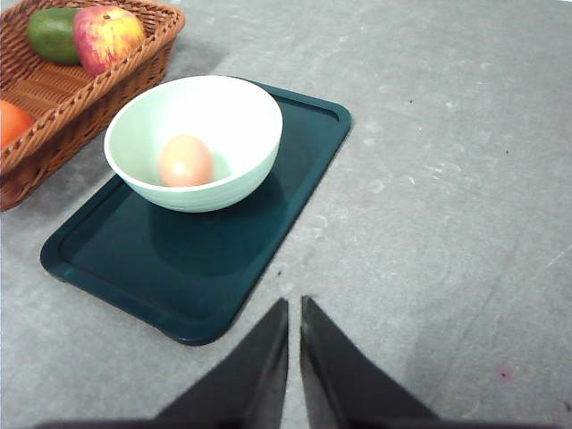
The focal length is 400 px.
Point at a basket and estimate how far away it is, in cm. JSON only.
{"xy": [72, 105], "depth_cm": 33.2}
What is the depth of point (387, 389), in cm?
7.5
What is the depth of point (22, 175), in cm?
32.7
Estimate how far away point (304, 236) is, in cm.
31.8
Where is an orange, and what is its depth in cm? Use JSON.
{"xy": [16, 121], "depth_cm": 33.8}
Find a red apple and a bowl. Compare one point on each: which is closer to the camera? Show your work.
Red apple: at (108, 31), depth ≈ 37.9 cm
Bowl: at (229, 112), depth ≈ 34.4 cm
Comparison: 34.4 < 37.9
Closer to the camera: bowl
